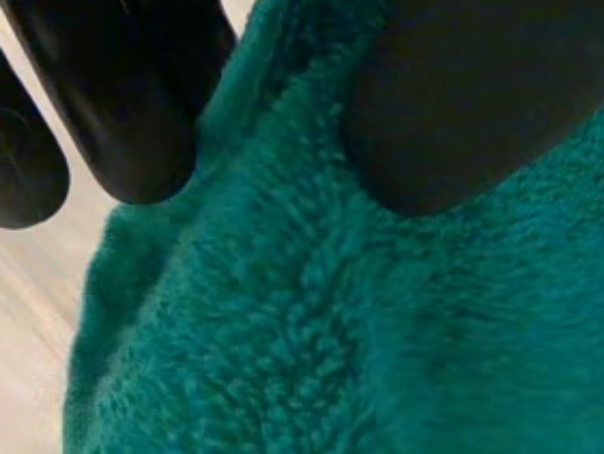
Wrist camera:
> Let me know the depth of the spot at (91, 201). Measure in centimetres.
approximately 63.5 cm
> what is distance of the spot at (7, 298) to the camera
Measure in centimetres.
approximately 59.2 cm
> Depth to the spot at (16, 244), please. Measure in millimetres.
approximately 600 mm
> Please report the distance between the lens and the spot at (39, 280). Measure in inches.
approximately 23.9 in
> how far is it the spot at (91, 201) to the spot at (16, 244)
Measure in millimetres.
approximately 67 mm
